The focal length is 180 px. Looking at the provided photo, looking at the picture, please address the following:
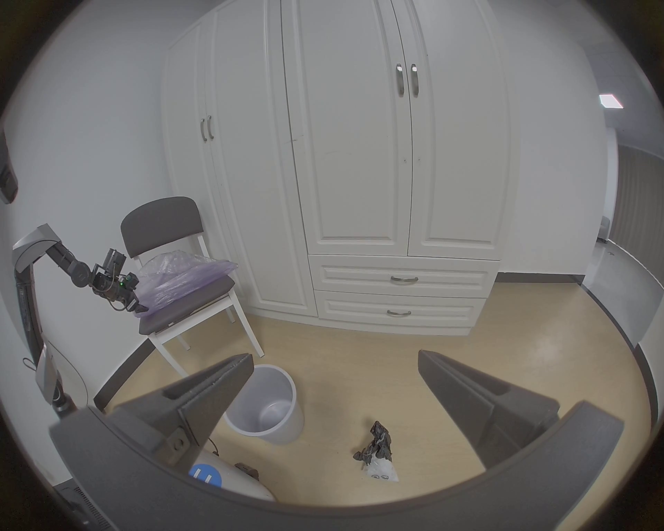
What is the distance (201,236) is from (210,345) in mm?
620

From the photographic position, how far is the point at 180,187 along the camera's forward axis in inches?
29.16

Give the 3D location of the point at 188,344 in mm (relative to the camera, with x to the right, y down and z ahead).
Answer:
(-879, 480, 859)

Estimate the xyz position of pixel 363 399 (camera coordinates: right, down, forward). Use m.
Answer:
(0.126, 0.519, 0.591)

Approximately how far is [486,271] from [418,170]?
1.590 ft

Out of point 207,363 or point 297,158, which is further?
point 207,363

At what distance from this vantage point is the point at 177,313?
1.521 ft

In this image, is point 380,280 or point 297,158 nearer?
point 297,158

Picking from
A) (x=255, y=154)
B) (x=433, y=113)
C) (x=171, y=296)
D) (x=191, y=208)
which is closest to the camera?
(x=433, y=113)

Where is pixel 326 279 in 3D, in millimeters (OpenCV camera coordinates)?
(-20, 58, 788)

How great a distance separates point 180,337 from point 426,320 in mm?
1331

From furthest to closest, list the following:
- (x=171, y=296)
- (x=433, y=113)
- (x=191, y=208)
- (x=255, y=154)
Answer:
(x=191, y=208) → (x=255, y=154) → (x=171, y=296) → (x=433, y=113)

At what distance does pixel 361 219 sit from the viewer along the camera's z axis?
2.049 ft

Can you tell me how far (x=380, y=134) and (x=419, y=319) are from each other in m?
0.77

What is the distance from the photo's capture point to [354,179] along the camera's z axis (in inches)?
22.22

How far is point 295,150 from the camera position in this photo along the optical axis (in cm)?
55.5

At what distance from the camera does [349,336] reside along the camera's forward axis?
89.2 centimetres

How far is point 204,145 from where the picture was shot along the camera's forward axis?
1.976ft

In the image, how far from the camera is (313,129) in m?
0.51

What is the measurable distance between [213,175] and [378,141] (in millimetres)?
705

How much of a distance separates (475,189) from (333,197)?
1.617 feet

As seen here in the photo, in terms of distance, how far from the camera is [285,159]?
57.8 cm

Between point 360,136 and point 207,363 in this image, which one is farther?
point 207,363
